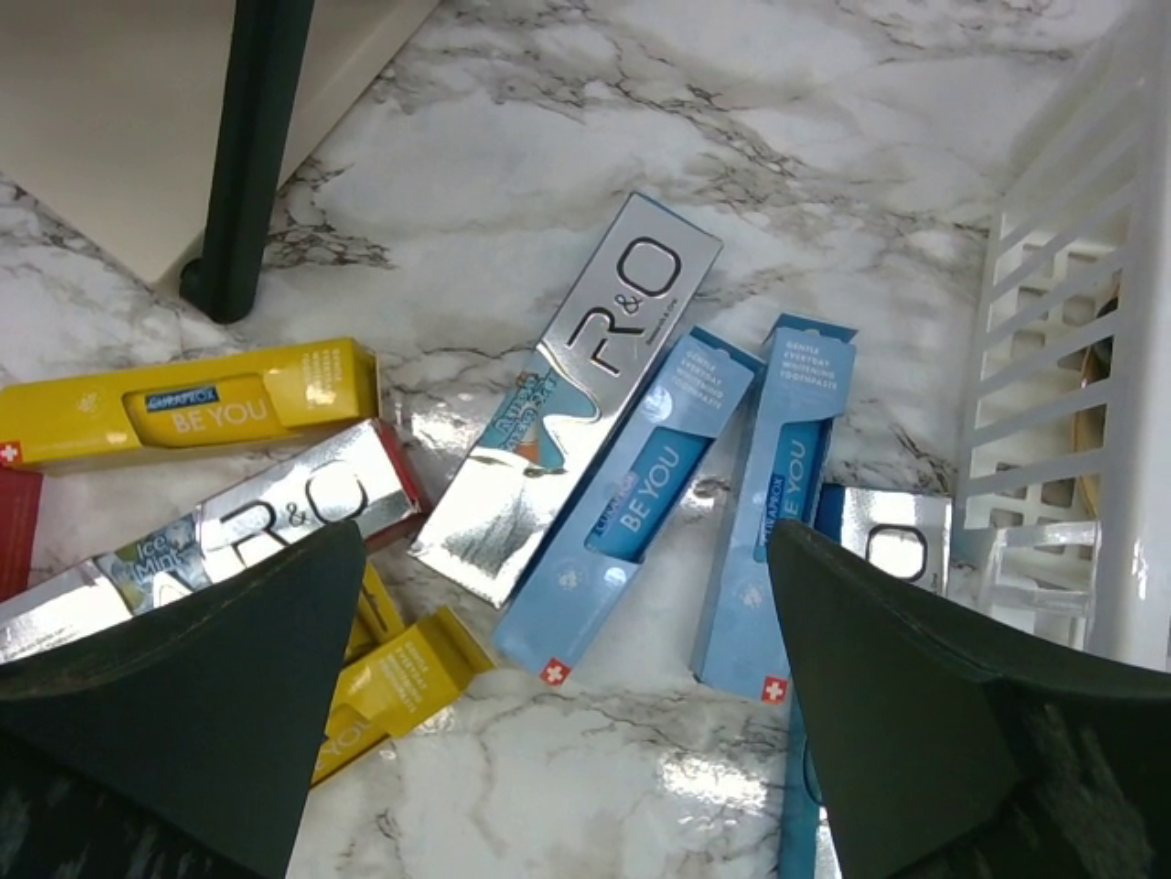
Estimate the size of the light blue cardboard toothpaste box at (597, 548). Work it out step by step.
True span ≈ 16.7 cm
Endpoints: (524, 665), (727, 344)
Span in the image = √((727 - 524)² + (665 - 344)²) = 380 px
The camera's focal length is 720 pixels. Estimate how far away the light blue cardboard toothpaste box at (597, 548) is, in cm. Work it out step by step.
Distance = focal length · true span / span in the image = 720 · 16.7 / 380 = 31.6 cm
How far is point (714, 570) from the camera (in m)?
0.324
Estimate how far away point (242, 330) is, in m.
0.349
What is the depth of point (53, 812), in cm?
6.4
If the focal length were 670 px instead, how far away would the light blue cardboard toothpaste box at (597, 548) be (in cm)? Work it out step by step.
Distance = focal length · true span / span in the image = 670 · 16.7 / 380 = 29.4 cm
